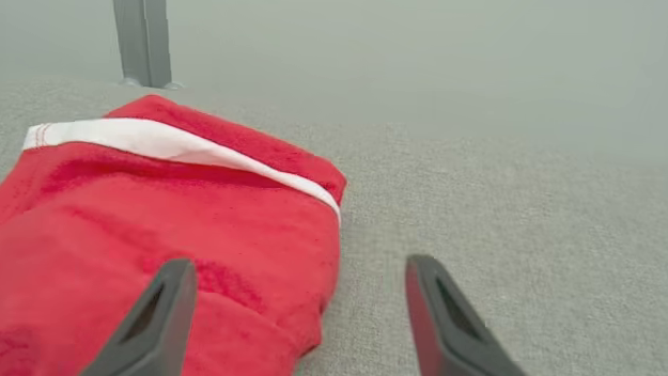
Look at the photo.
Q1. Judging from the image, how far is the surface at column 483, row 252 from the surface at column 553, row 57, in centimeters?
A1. Approx. 46.1 cm

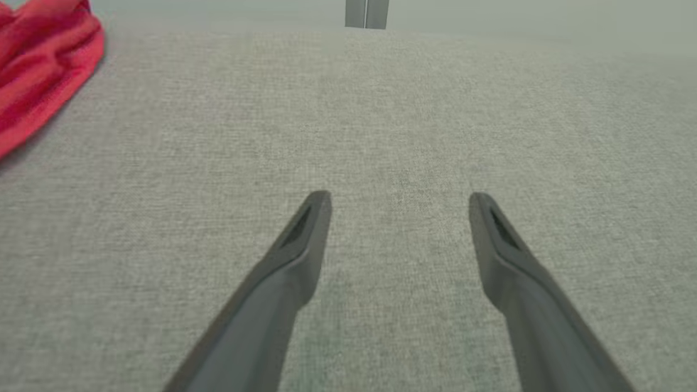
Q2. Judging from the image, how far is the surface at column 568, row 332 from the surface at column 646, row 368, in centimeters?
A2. Approx. 9.3 cm

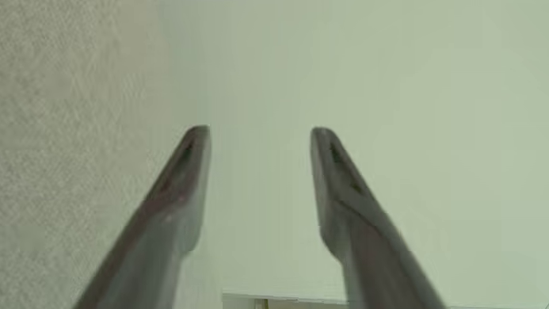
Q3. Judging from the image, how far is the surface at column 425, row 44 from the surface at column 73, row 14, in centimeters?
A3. Approx. 58.4 cm

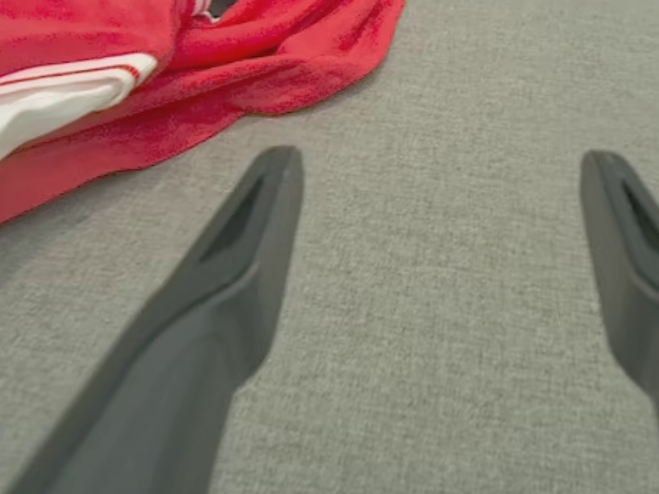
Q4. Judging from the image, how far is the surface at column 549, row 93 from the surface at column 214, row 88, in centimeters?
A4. Approx. 13.9 cm

